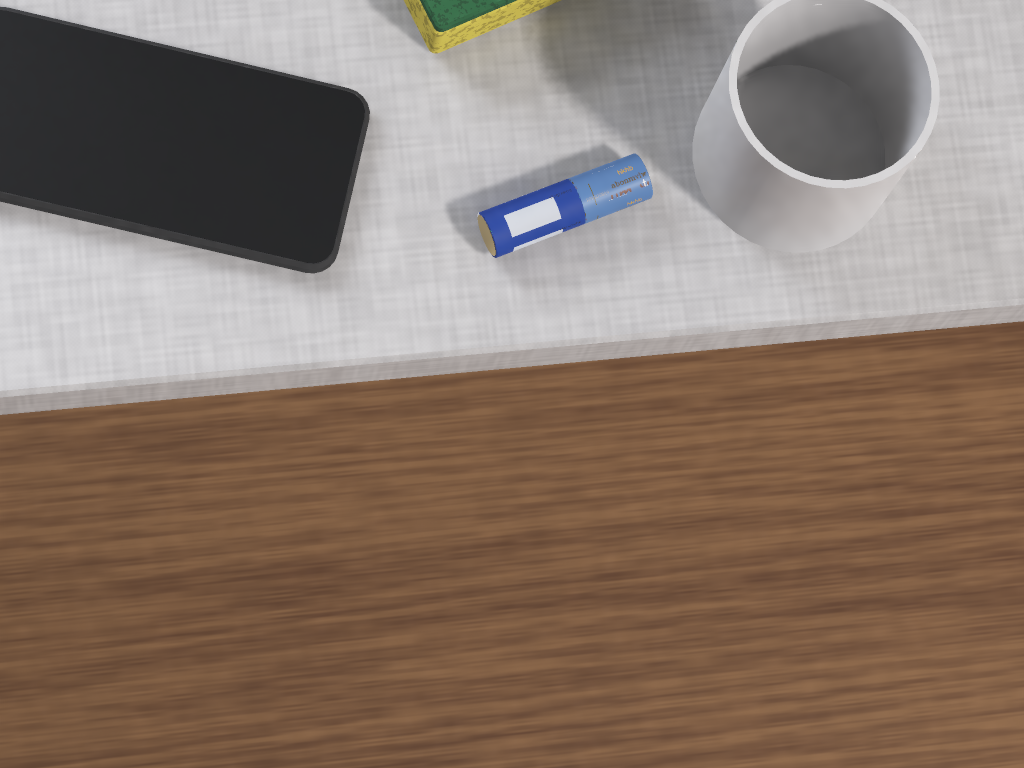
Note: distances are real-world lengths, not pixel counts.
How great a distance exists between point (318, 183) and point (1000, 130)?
267mm

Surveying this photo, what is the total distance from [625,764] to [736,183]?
96.2 centimetres

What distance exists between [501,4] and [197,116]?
0.12 meters

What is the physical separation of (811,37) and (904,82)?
4.2cm

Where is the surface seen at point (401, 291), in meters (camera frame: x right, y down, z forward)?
(-0.041, -0.035, 1.217)

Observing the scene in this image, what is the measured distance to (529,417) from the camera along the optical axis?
2.16 meters

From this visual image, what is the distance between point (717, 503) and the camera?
2.16 m

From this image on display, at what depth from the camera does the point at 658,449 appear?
2163 mm

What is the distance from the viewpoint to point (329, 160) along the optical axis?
1.22m

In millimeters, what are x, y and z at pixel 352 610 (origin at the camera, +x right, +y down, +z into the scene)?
(-104, 147, 2112)

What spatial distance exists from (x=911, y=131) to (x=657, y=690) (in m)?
0.96

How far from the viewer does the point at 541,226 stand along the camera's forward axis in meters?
1.21

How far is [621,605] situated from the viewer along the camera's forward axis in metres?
2.13

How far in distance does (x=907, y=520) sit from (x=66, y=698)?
0.57 meters

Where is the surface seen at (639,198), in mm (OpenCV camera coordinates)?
(48, -70, 1224)

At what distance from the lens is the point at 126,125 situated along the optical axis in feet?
3.98

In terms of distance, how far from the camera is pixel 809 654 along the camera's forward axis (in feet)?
7.02

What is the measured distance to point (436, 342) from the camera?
121.4 cm
